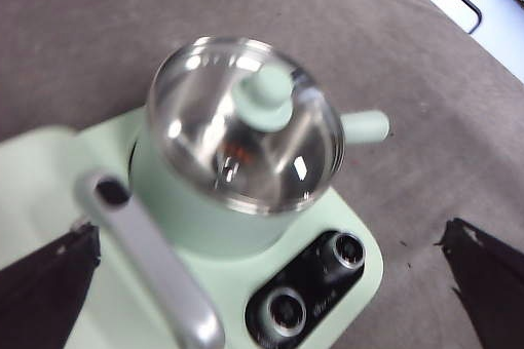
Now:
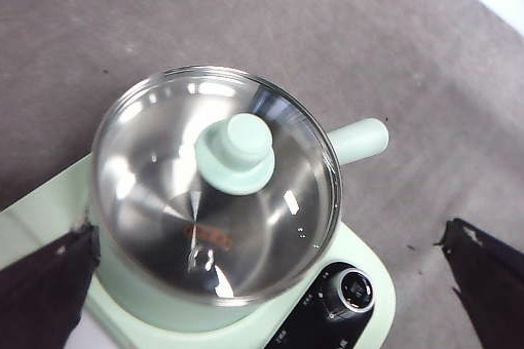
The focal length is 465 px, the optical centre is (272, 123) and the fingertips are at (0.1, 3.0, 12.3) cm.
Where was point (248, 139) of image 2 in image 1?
[275, 84]
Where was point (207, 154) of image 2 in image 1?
[239, 96]
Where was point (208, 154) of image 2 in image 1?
[240, 96]
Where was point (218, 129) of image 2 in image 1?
[251, 77]
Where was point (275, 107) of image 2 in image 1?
[297, 80]
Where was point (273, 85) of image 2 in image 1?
[297, 63]
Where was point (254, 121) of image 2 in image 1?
[281, 73]
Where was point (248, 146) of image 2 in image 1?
[274, 89]
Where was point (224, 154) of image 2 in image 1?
[254, 94]
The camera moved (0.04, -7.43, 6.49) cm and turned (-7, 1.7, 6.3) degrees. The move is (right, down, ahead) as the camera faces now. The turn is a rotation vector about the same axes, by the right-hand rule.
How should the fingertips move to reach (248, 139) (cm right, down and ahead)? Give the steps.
Match in image 1: (275, 84)
Lens distortion: small
With the camera's turn undone = (275, 84) rotated by (7, -1.7, -6.3) degrees = (254, 27)
Parallax in y = 27 - 139 = -112 px
Pixels from centre = 27 - 123 = -96 px
Depth = (focal length * move down - pixels from centre * move ahead) / parallax = (465 * (-7.43) - (-96) * 6.49) / (-112) = (-3454.95 - (-623.04)) / (-112) = -2831.91 / (-112) = 25.3 cm
Right of the camera = (x - centre x) * depth / focal length = (248 - 272) * 25.3 / 465 = -1.3 cm
Down from the camera = (y - centre y) * depth / focal length = (139 - 123) * 25.3 / 465 = 0.9 cm
Offset = (right, down, depth) - fingertips = (-1.3, 0.9, 25.3) - (0.1, 3.0, 12.3) = (-1.4, -2.1, 13.0) cm
Between the fingers? no
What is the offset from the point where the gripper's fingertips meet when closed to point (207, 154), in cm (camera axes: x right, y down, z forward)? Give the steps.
Match in image 1: (239, 96)
Lens distortion: small
With the camera's turn undone = (239, 96) rotated by (7, -1.7, -6.3) degrees = (219, 43)
Parallax in y = 43 - 154 = -111 px
Pixels from centre = 43 - 123 = -80 px
Depth = (focal length * move down - pixels from centre * move ahead) / parallax = (465 * (-7.43) - (-80) * 6.49) / (-111) = (-3454.95 - (-519.2)) / (-111) = -2935.75 / (-111) = 26.4 cm
Right of the camera = (x - centre x) * depth / focal length = (207 - 272) * 26.4 / 465 = -3.7 cm
Down from the camera = (y - centre y) * depth / focal length = (154 - 123) * 26.4 / 465 = 1.8 cm
Offset = (right, down, depth) - fingertips = (-3.7, 1.8, 26.4) - (0.1, 3.0, 12.3) = (-3.8, -1.2, 14.1) cm
Between the fingers? no
